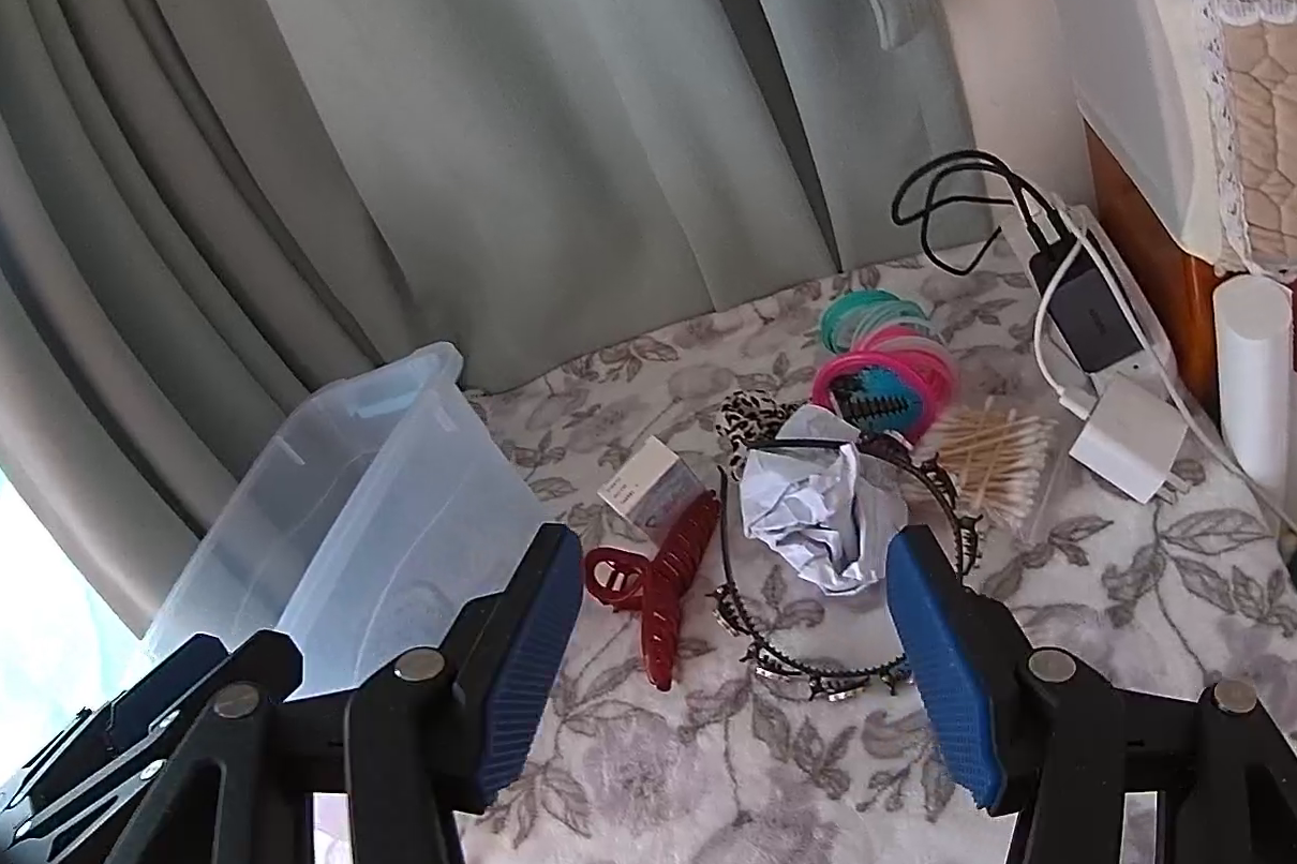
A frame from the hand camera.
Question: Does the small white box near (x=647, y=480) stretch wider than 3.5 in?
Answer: no

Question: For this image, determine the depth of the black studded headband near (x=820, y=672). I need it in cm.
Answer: approx. 27.3 cm

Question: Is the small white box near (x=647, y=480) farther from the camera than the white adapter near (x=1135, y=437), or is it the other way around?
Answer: the small white box

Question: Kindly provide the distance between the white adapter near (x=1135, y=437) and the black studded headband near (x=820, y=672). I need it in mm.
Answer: approx. 183 mm

